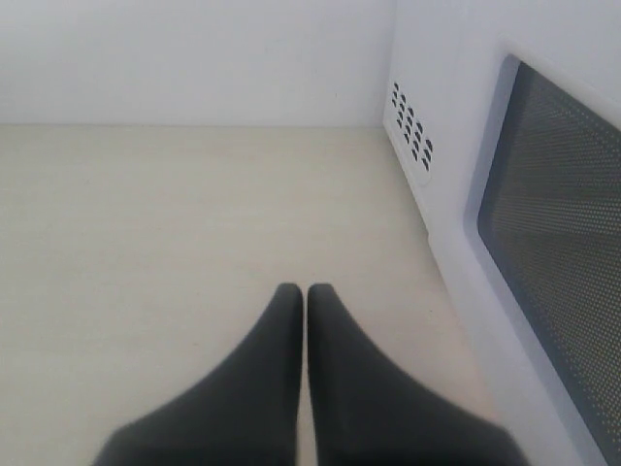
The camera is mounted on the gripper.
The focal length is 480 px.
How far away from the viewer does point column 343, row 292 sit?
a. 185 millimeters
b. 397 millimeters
b
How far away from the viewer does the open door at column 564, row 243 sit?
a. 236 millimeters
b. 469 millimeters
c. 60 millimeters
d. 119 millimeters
a
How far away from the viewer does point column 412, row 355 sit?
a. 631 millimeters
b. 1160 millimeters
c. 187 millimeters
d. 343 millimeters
d
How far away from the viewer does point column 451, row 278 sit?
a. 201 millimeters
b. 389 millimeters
b
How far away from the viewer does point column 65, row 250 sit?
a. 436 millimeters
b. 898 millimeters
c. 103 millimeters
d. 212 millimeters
a
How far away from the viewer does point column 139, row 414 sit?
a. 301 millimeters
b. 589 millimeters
a
